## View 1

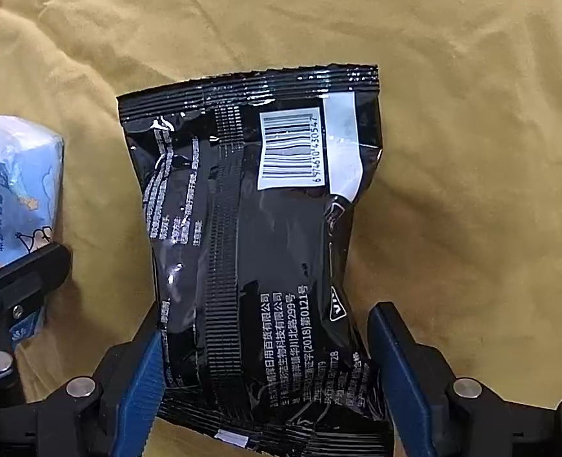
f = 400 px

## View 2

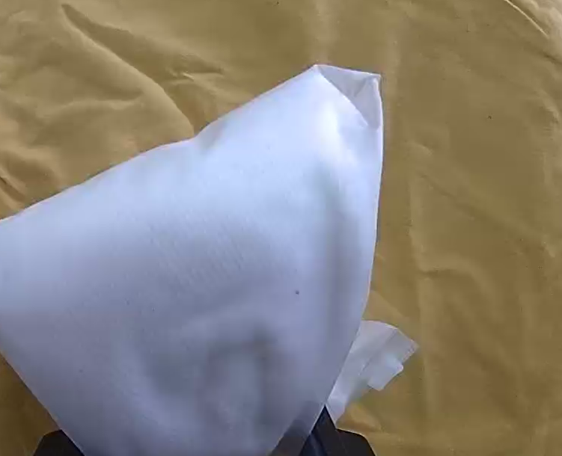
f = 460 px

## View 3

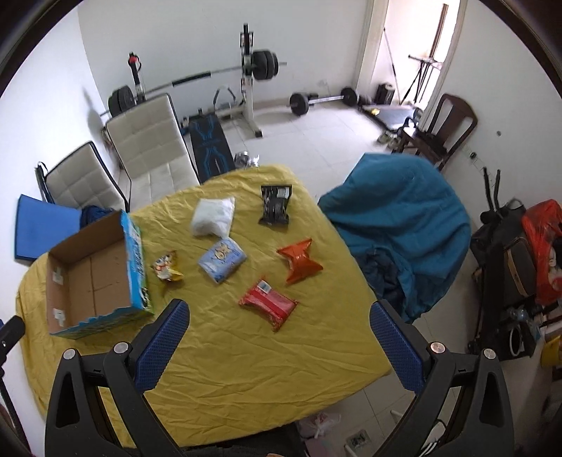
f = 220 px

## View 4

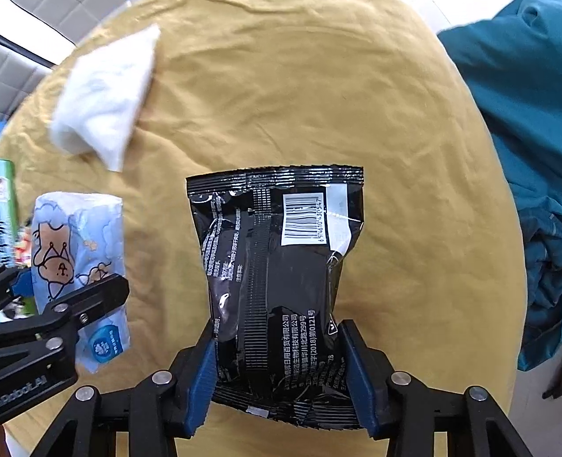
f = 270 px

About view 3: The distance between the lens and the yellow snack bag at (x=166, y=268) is four hundred thirty-six millimetres.
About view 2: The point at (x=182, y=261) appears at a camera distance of seventy-nine millimetres.
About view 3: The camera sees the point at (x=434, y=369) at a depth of fifty-five millimetres.
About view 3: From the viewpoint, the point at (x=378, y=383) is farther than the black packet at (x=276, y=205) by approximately three hundred eighty-two millimetres.
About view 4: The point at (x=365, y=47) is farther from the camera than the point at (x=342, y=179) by thirty-five millimetres.
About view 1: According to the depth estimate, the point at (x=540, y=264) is one hundred eight millimetres from the camera.
